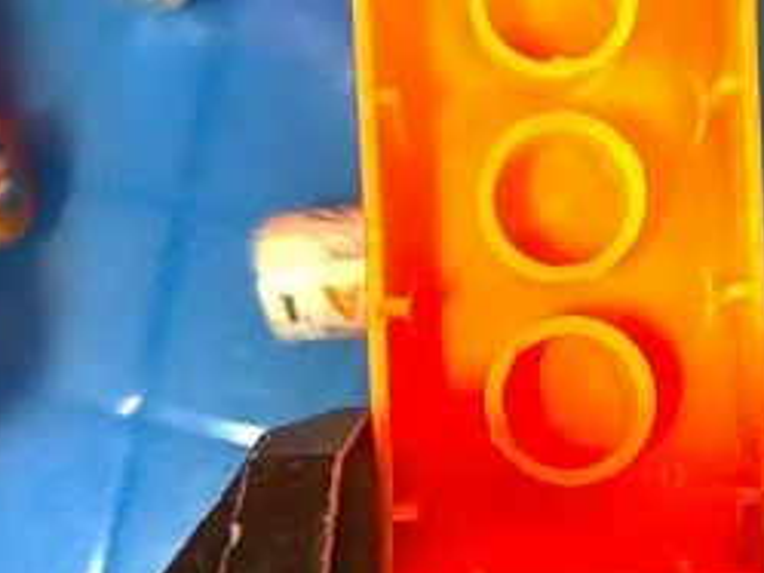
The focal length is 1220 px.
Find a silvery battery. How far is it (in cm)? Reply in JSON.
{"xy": [311, 255], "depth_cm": 10.6}
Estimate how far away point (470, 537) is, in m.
0.10
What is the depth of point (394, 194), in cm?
10.3
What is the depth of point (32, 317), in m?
0.14
